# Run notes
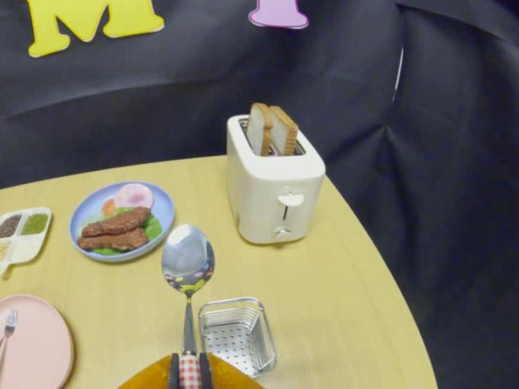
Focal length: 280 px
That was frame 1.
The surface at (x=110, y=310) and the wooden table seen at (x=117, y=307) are 13 millimeters apart.
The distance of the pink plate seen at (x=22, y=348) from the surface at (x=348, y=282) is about 535 millimeters.
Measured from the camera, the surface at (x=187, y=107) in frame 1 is 695 millimeters away.
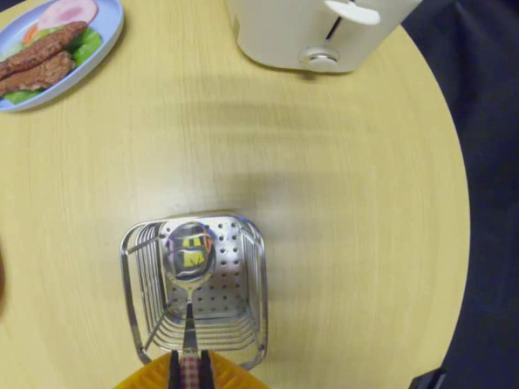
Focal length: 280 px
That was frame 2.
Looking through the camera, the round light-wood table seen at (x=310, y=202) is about 247 millimeters away.
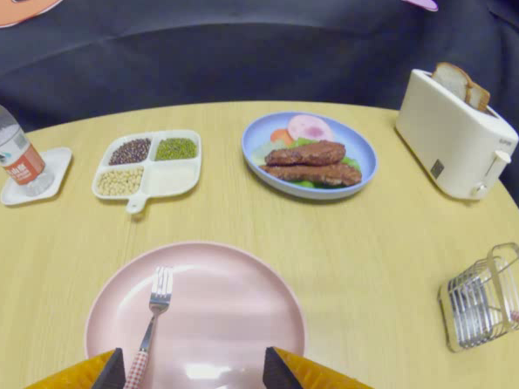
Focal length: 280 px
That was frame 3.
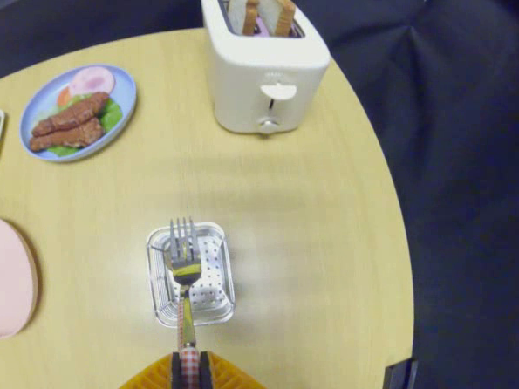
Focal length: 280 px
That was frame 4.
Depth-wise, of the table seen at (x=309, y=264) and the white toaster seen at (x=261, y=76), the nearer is the white toaster.
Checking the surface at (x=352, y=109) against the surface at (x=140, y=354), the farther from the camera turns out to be the surface at (x=352, y=109).
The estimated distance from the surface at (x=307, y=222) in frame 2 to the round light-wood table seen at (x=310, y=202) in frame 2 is 19 millimeters.
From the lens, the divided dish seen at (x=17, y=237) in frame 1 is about 395 millimeters away.
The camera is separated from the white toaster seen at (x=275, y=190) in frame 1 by 387 millimeters.
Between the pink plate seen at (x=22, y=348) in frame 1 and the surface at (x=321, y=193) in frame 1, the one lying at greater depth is the surface at (x=321, y=193) in frame 1.
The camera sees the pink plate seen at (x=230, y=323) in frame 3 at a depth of 237 millimeters.
